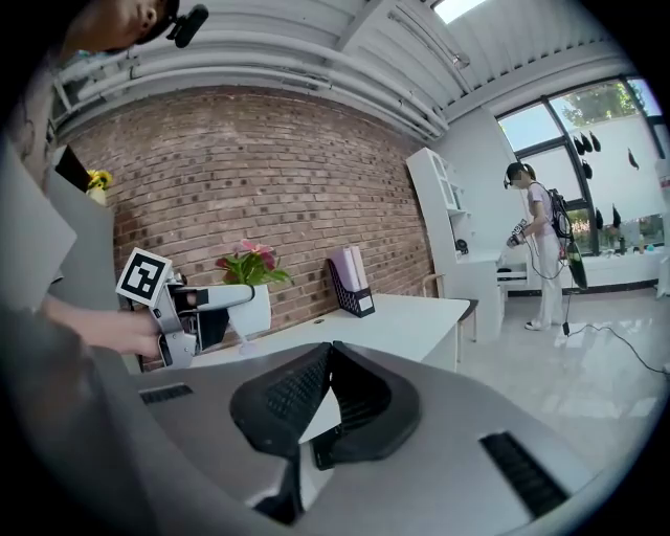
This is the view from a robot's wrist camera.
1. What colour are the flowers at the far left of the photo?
Bright yellow
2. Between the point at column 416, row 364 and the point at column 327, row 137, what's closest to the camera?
The point at column 416, row 364, by the look of it.
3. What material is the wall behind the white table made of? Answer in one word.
Brick
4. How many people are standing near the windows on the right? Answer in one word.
One
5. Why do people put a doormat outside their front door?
It lets people wipe dirt and water off their shoes before they come in.
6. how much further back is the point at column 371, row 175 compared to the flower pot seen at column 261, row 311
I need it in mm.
Just about 992 millimetres.
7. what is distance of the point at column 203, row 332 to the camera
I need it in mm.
Close to 196 millimetres.
